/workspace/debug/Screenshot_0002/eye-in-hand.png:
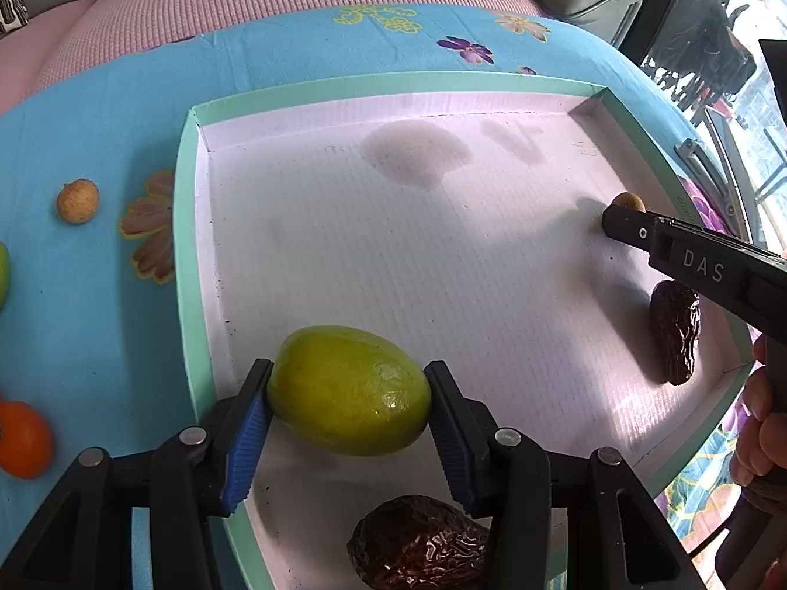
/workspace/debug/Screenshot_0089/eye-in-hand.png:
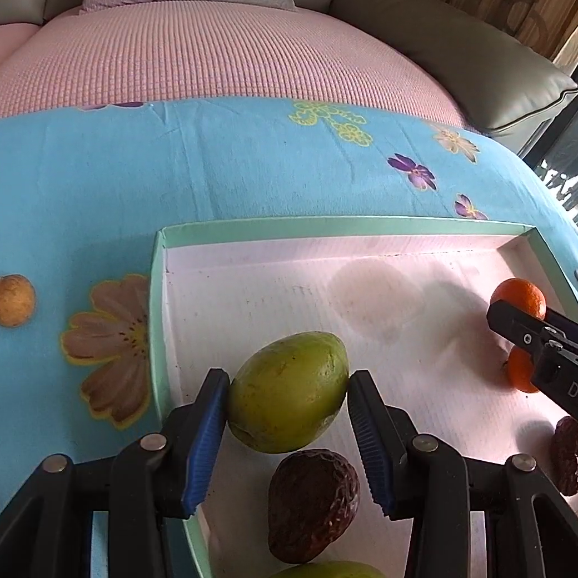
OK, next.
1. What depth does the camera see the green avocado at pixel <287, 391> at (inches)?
Approximately 4.0 in.
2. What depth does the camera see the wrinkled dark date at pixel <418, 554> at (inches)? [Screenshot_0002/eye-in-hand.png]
About 3.0 in from the camera.
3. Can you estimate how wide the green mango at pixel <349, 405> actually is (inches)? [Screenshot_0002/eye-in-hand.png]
The green mango at pixel <349, 405>: about 1.8 in.
